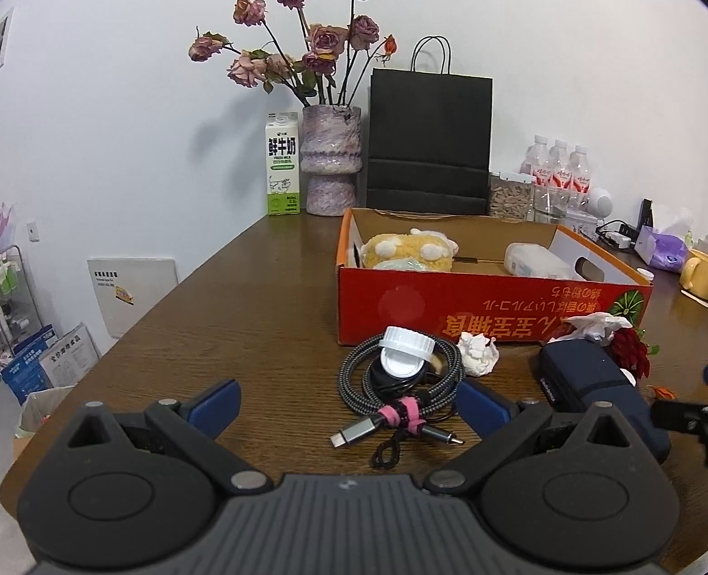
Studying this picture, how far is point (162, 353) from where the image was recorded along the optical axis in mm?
268

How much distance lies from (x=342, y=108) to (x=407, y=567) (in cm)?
70.7

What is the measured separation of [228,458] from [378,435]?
0.499 feet

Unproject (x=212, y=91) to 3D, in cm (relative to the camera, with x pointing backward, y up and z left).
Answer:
(-71.9, 51.0, 36.4)

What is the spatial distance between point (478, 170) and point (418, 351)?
548mm

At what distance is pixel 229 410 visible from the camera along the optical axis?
126 millimetres

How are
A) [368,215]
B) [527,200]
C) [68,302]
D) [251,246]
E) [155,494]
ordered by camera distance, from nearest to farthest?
[155,494] → [368,215] → [251,246] → [527,200] → [68,302]

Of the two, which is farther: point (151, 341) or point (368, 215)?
point (368, 215)

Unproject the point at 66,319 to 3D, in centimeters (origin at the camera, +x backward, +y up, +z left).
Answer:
(-109.8, -13.2, 127.6)

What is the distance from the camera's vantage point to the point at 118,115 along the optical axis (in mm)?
746

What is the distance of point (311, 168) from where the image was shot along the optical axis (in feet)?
2.222

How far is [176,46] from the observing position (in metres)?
0.659

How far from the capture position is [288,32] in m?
0.645

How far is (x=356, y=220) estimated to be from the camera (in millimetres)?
464

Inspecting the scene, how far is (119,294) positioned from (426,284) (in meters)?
1.151

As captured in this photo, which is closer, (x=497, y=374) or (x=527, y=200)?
(x=497, y=374)

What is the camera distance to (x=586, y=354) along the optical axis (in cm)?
22.4
